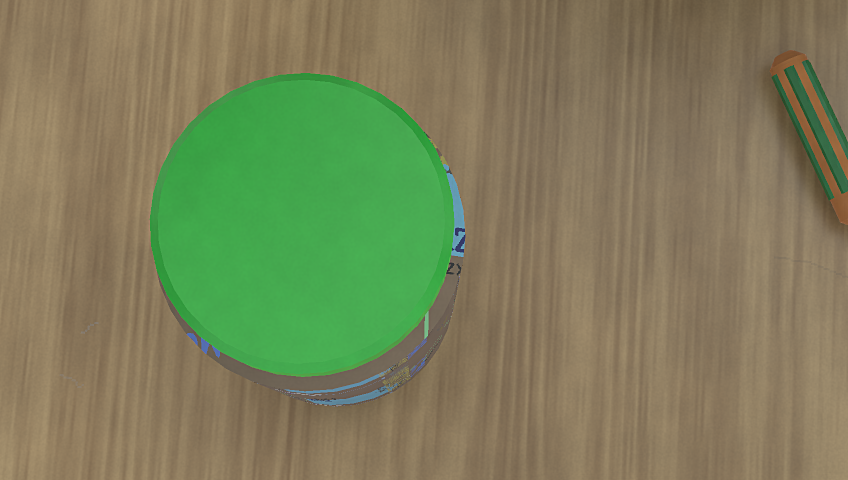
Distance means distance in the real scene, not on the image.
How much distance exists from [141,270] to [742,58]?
191mm

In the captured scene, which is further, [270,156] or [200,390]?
[200,390]

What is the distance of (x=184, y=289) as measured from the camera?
0.959ft

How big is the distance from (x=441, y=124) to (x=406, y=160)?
13.7cm

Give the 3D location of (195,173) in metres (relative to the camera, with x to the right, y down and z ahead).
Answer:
(-0.047, -0.014, 0.296)

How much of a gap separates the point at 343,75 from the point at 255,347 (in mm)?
160

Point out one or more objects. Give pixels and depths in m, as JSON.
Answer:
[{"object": "jar", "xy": [310, 238], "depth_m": 0.294}]

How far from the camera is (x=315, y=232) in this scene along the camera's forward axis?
0.294m

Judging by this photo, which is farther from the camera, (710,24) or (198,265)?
(710,24)

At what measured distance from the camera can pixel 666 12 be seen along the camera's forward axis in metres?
0.437

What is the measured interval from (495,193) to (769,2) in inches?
4.02

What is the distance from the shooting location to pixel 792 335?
0.422 m

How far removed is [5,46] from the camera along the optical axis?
0.435 metres

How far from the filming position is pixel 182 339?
0.422 metres

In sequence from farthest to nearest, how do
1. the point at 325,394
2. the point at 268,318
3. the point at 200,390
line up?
1. the point at 200,390
2. the point at 325,394
3. the point at 268,318

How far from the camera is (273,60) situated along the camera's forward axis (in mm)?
434

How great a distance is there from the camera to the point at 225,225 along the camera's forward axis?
0.966 ft

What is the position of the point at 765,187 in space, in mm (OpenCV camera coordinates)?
(102, -16, 429)
